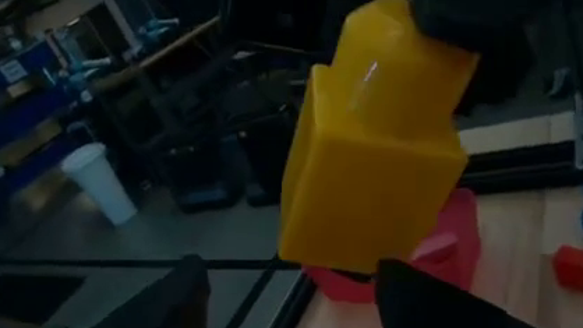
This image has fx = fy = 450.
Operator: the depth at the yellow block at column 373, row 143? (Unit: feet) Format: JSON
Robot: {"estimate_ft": 0.3}
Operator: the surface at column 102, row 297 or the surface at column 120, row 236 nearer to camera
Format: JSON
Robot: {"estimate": "surface at column 102, row 297"}
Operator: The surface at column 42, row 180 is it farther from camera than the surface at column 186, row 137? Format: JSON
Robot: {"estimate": true}
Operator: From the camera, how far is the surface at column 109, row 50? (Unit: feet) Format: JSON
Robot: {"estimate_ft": 14.7}
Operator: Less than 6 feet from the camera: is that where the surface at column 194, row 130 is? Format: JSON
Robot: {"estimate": false}
